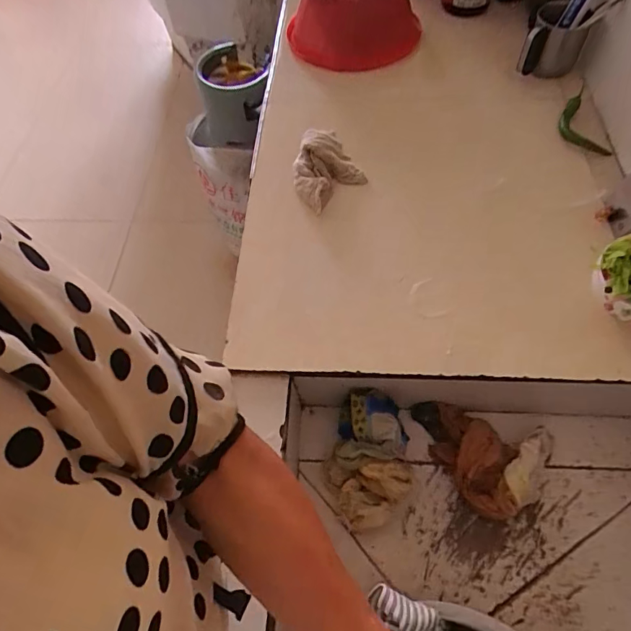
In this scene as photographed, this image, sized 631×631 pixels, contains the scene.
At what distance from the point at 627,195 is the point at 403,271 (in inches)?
14.56

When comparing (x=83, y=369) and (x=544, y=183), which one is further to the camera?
(x=544, y=183)

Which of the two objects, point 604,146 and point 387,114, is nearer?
point 604,146

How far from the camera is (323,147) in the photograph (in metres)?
0.830

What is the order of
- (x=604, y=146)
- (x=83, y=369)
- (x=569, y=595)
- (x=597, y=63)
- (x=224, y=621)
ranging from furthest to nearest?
1. (x=597, y=63)
2. (x=604, y=146)
3. (x=569, y=595)
4. (x=224, y=621)
5. (x=83, y=369)

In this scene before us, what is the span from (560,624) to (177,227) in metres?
1.754

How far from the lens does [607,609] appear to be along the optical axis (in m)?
0.592

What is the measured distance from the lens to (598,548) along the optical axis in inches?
24.80

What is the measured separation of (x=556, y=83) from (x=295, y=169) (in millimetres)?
582

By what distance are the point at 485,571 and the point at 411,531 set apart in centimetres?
10.8

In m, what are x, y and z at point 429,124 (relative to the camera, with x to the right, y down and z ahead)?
(0.243, -0.406, 0.966)

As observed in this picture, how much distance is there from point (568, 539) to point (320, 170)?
0.702 metres

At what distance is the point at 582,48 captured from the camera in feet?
3.053

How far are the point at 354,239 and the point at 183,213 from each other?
3.973ft

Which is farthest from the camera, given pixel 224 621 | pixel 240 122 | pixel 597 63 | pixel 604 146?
pixel 240 122

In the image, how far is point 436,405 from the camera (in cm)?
70.6

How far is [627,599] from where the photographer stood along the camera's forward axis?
0.596 m

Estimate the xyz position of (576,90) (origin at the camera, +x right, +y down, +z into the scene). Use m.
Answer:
(0.527, -0.454, 0.918)

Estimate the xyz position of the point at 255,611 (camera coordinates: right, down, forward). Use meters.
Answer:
(-0.064, 0.317, 0.487)

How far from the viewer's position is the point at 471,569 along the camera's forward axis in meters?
0.631

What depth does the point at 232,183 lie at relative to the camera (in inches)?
48.24

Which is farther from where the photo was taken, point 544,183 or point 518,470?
point 544,183

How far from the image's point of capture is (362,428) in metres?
0.623
